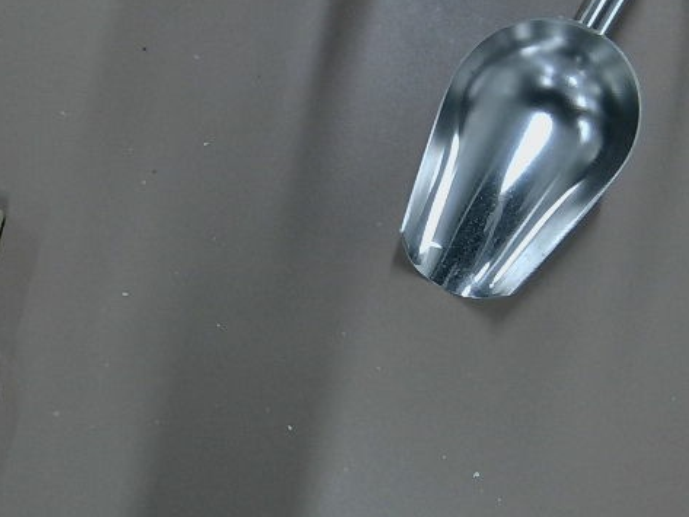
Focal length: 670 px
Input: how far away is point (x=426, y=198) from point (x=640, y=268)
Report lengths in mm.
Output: About 125 millimetres.
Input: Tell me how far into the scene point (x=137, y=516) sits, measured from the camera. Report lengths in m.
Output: About 0.364 metres.
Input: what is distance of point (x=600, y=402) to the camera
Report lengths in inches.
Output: About 14.2 inches.
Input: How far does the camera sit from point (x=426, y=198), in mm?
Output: About 354 millimetres.
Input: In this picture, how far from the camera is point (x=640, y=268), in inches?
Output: About 14.5 inches.
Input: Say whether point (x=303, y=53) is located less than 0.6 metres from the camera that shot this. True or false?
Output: True.
